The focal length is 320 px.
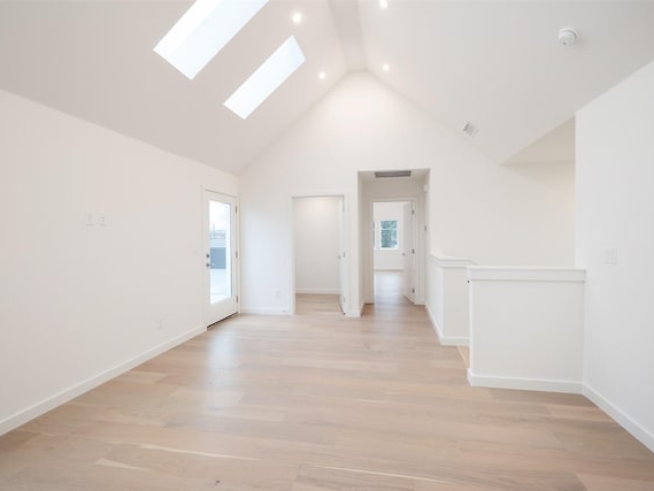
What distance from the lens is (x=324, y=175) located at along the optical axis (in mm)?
5308

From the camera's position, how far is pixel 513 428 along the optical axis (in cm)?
215

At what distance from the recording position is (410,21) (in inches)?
126

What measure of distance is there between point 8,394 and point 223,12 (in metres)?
3.61

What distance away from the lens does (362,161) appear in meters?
5.20

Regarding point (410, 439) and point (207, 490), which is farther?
point (410, 439)

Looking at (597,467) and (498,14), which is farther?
(498,14)

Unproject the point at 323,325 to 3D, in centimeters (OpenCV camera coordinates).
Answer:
(-5, 119, 476)

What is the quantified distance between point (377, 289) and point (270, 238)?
3.73 metres

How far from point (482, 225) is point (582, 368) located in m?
2.64

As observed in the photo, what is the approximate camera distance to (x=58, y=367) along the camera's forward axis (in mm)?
2504

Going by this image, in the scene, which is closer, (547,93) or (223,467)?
(223,467)

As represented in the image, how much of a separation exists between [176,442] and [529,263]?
4.98m

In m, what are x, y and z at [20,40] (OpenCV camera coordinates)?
(-1.94, -1.30, 2.03)

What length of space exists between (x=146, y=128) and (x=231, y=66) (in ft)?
3.65

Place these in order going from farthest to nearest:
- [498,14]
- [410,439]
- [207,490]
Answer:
[498,14], [410,439], [207,490]

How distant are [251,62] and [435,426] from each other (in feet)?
12.9

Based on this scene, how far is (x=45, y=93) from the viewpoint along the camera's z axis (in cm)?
236

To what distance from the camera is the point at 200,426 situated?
7.25ft

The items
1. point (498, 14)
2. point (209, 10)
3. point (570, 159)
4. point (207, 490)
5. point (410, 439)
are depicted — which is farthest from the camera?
point (570, 159)

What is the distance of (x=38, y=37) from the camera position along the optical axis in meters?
2.08

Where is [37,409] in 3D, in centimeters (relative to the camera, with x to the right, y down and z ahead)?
(-211, 120, 234)

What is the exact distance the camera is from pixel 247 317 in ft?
17.2
